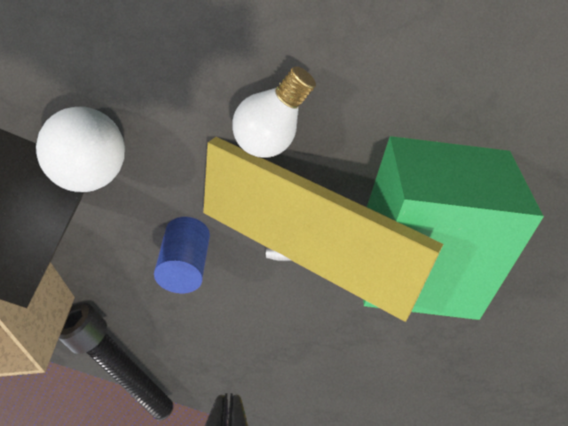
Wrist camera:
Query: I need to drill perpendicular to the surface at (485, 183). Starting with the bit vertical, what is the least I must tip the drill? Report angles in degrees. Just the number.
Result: 90
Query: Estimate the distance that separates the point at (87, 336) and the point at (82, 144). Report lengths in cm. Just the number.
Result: 17.1
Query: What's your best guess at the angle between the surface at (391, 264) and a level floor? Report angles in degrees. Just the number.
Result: 30
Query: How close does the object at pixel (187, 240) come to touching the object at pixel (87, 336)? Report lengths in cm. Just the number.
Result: 8.5
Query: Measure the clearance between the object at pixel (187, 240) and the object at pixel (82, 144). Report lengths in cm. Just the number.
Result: 5.3
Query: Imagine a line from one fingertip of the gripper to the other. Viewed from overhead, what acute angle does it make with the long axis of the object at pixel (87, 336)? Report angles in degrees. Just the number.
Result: 68
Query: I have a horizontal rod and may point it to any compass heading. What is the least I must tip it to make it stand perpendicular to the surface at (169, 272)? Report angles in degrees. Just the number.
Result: 90
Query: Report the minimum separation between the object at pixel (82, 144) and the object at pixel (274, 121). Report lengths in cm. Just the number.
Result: 5.7
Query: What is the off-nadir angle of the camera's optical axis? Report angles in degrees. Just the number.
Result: 41
